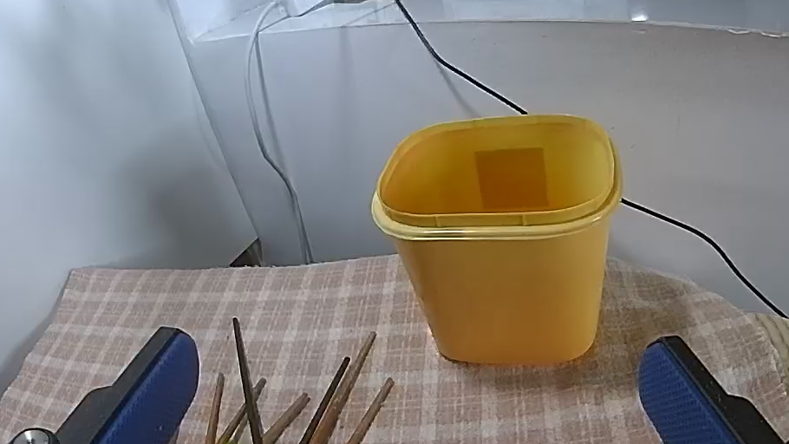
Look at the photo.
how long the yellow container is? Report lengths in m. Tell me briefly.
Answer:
Probably 0.170 metres.
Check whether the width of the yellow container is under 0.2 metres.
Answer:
yes
